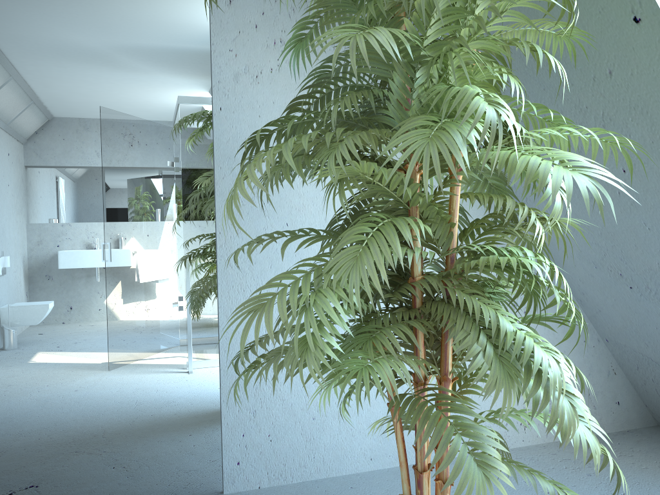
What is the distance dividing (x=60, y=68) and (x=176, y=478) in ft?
5.33

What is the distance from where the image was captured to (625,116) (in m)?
1.82

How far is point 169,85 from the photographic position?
7.28 feet

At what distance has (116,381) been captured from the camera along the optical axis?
2181mm

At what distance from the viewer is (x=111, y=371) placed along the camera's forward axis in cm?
217

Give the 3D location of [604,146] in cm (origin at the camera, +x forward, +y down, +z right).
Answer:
(142, -25, 68)

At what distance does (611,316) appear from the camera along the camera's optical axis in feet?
8.68

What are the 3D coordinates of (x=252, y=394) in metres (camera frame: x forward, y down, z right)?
(2.32, 0.60, -0.31)

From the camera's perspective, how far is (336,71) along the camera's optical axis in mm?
1674

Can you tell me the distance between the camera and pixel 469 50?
41.3 inches

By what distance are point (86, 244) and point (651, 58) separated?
1964mm

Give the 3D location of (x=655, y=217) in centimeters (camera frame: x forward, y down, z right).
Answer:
(201, -11, 114)

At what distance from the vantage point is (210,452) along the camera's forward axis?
2.29 metres

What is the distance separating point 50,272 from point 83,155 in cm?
45

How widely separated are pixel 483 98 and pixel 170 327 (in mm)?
1611

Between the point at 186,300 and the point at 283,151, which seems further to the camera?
the point at 186,300

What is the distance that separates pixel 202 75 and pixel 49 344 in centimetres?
117

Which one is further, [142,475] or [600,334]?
[600,334]

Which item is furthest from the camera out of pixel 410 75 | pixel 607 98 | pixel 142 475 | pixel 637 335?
pixel 637 335

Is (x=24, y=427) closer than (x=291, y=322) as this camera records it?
No

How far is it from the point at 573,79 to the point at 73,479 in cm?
228

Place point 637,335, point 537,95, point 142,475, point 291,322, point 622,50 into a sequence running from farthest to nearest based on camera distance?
point 637,335 > point 142,475 > point 537,95 > point 622,50 > point 291,322

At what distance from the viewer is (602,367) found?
2858mm
